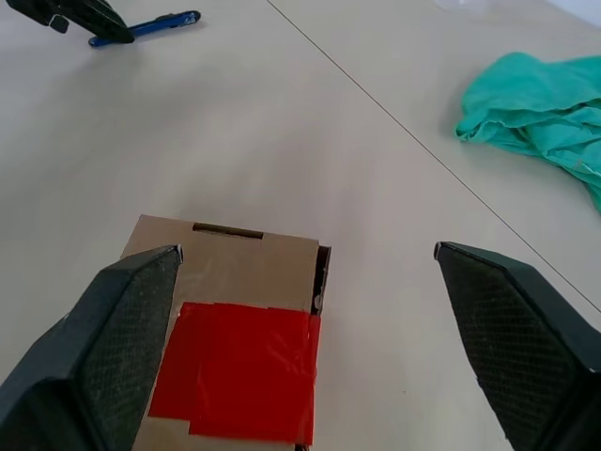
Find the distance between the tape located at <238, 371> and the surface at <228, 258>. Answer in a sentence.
A string stretched from the tape located at <238, 371> to the surface at <228, 258> would measure 5.3cm.
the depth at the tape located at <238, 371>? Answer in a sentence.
Looking through the camera, the tape located at <238, 371> is about 13.6cm away.
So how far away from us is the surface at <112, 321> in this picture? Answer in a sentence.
The surface at <112, 321> appears at a camera distance of 6.3cm.
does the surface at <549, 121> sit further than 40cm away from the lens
No
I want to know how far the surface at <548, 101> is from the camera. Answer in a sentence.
The camera sees the surface at <548, 101> at a depth of 31.4cm.
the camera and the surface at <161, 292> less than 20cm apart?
Yes
